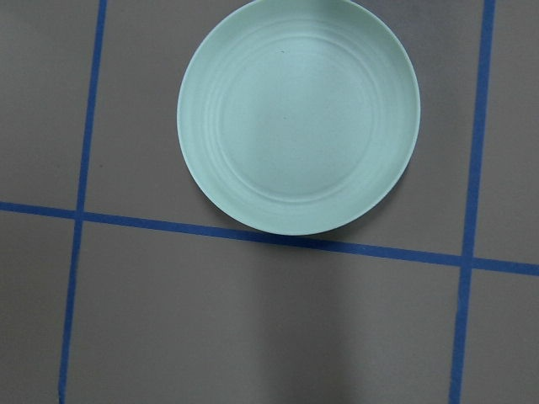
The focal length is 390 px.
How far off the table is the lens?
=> 39.0 cm.
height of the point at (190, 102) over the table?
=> 2.3 cm.
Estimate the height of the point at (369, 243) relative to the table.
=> 0.0 cm.
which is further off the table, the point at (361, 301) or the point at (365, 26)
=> The point at (365, 26).
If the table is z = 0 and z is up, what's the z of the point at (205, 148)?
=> 1.7 cm.
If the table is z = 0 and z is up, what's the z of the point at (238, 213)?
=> 2.7 cm.
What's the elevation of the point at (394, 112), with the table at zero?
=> 1.5 cm.
